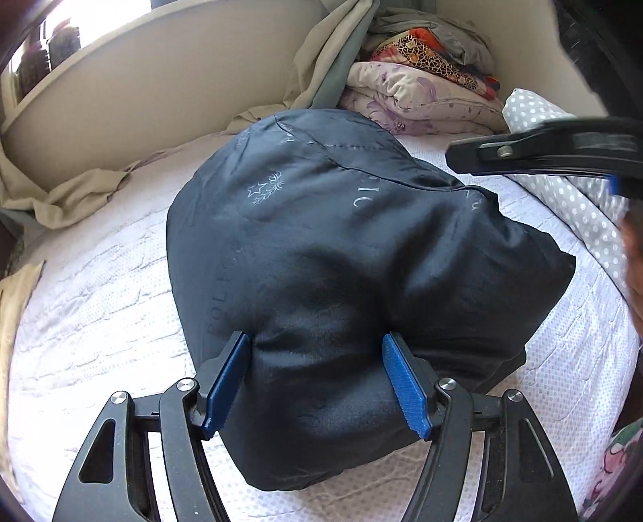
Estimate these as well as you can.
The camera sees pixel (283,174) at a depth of 0.130 meters.
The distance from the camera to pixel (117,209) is 0.457 meters.
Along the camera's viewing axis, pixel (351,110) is 0.595 meters out.
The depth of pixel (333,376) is 0.095 meters.
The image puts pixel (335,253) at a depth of 0.104 meters.
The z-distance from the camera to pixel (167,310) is 0.260 meters.
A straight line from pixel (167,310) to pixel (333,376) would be 0.247 meters long.
